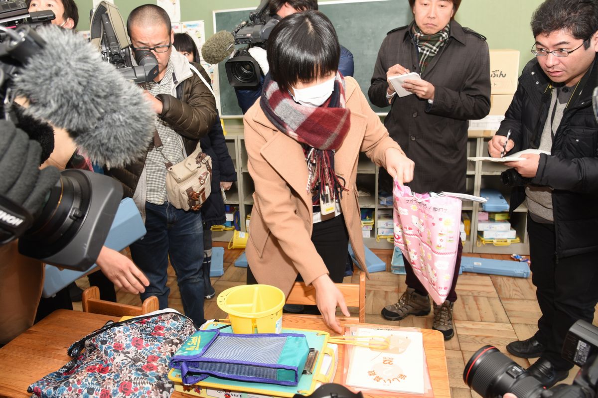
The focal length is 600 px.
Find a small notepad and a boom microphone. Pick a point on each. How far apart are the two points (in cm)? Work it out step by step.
Small notepad: pixel (510, 157), depth ≈ 201.5 cm
Boom microphone: pixel (84, 96), depth ≈ 106.9 cm
Difference across the image ≈ 109.2 cm
Depth difference = 201.5 - 106.9 = 94.6 cm
Straight-line distance = √(difference across the image² + depth difference²) = √(109.2² + 94.6²) = 144.5 cm
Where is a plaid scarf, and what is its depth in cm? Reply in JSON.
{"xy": [312, 132], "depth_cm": 176.4}
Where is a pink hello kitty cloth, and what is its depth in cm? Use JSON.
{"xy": [427, 237], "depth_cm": 177.0}
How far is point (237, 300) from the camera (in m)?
1.56
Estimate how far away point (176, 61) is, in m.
2.30
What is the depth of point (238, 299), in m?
1.56
